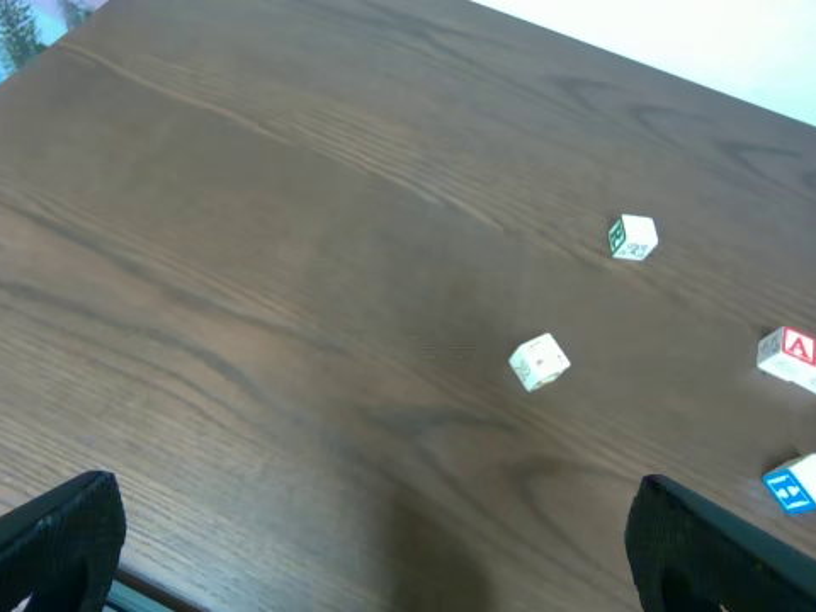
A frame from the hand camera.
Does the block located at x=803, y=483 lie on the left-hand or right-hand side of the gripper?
right
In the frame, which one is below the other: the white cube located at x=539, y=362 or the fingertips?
the fingertips
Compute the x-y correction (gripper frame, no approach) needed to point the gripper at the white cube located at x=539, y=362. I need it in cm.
right by 13.0, then down by 15.5
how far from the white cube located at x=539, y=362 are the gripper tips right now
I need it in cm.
35.6
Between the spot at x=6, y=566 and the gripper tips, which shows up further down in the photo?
the spot at x=6, y=566
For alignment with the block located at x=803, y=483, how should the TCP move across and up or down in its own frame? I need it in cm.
right by 31.3, then down by 21.8
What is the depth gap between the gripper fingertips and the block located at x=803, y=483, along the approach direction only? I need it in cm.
22.9
